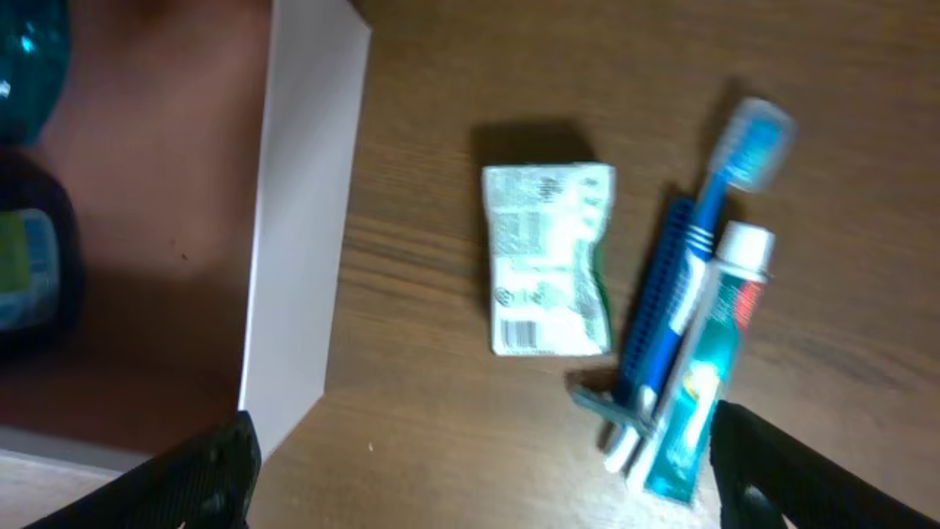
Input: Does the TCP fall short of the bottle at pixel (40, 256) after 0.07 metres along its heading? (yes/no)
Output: yes
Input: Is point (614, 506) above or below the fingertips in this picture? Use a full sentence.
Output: In the picture, point (614, 506) is below the fingertips.
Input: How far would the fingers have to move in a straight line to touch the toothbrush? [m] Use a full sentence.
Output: The toothbrush is located 0.197 metres from the end effector's fingertips.
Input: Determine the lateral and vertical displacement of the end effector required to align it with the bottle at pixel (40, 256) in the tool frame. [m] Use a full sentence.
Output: The in-plane displacement from the gripper axis to the bottle at pixel (40, 256) amounts to 0.208 metres to the left and 0.021 metres down.
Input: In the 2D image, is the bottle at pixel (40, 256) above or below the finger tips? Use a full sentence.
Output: In the 2D image, the bottle at pixel (40, 256) is above the finger tips.
